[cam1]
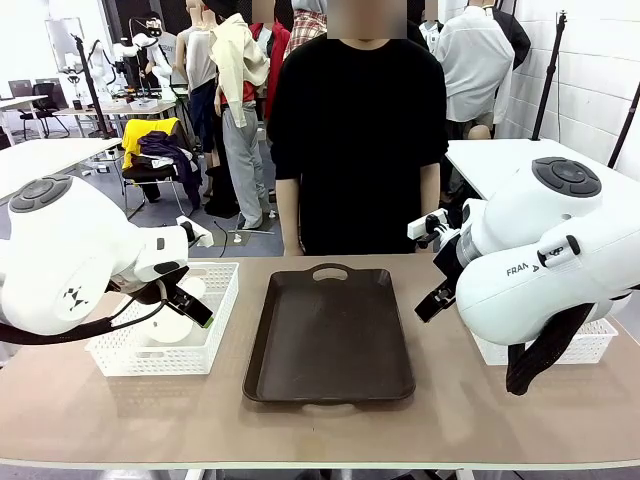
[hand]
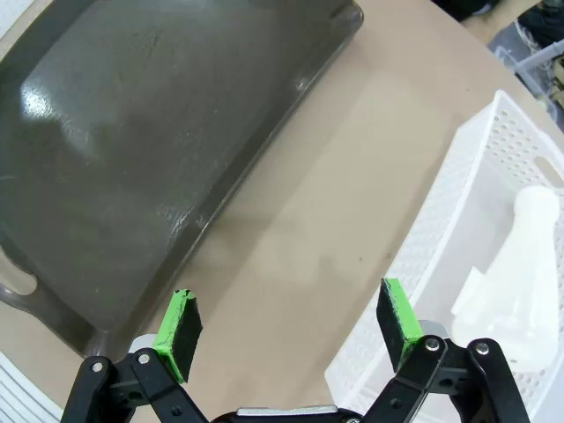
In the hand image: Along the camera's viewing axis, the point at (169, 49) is 25.2 cm out.
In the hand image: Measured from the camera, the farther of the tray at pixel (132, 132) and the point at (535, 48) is the point at (535, 48).
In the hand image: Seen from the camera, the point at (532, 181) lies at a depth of 26.4 cm.
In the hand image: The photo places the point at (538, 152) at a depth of 23.2 cm.
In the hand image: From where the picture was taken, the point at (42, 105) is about 23.0 cm away.
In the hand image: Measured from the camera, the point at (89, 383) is 7.4 cm away.
